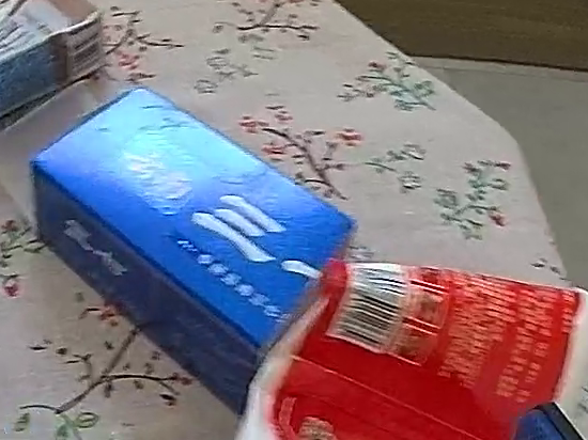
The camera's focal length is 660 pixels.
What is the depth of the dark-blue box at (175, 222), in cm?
23.0
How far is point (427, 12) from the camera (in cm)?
77.1
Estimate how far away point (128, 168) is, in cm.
22.2
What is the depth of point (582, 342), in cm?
17.9
